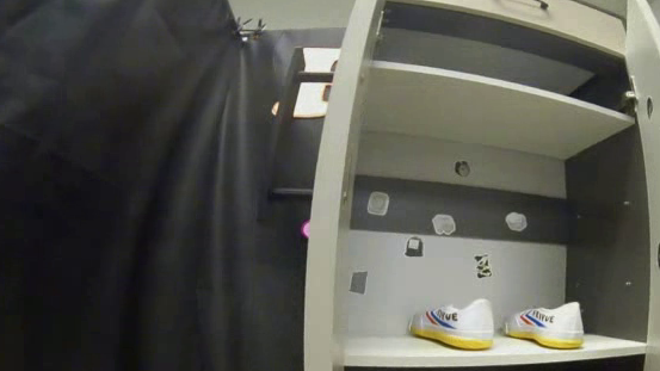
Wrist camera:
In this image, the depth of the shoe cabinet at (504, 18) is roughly 57.0 cm.
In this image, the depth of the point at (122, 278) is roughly 65.2 cm.
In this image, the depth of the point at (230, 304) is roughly 90.1 cm.
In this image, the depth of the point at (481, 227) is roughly 73.0 cm.
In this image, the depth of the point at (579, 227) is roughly 66.2 cm.
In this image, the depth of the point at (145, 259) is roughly 74.5 cm.
